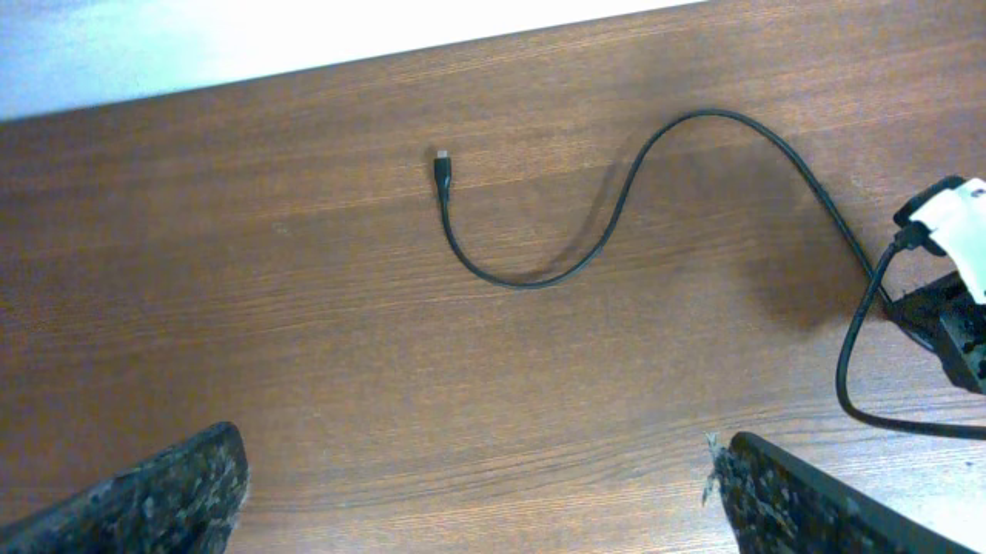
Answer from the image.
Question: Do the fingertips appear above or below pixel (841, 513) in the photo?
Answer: Above.

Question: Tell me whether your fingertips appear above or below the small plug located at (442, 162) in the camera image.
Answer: Below.

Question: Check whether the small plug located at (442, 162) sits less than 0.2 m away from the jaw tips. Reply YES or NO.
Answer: NO.

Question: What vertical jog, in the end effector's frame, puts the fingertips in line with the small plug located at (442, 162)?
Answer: Down 0.038 m.

